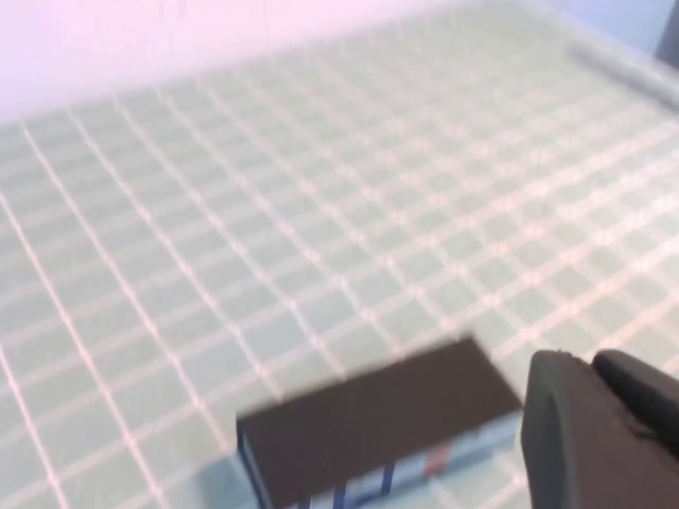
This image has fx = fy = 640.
Given the surface at <177, 304> and the surface at <540, 397>, return the one farther from the camera.
surface at <177, 304>
Camera distance of the surface at <192, 242> (centimetres)?
53.7
What depth does the camera see the surface at <272, 67> at (centimetres)?
75.7
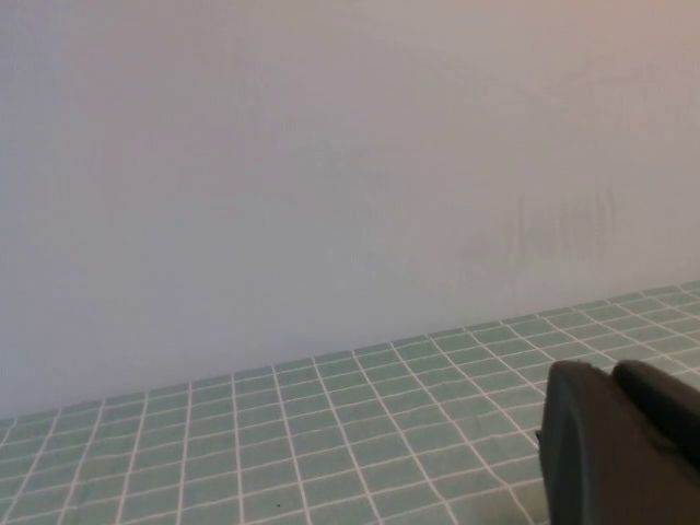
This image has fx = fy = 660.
Camera distance of the surface at <412, 197> (centimetres)?
75.9
What depth does the camera see the surface at <35, 294> at (centimetres)?
71.6
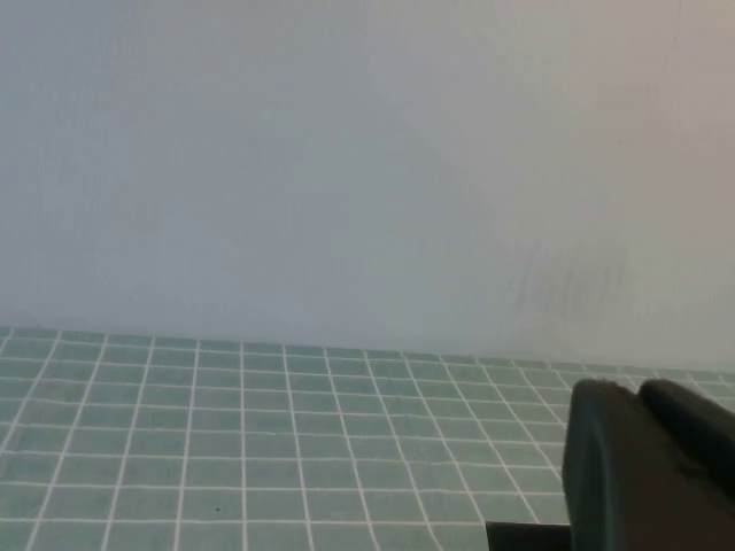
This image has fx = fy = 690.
Camera distance of the surface at <427, 48> (centimetres)?
68.6
What depth does the camera see the surface at <289, 67> at (centimetres)?
67.5
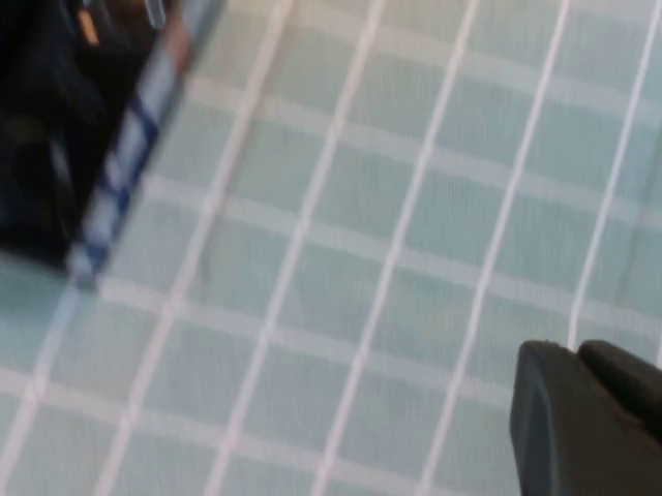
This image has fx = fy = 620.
Camera distance of the surface at <259, 169> (centimetres)?
25.1
What depth does the camera see the surface at <579, 400> at (centimetres)?
9.1
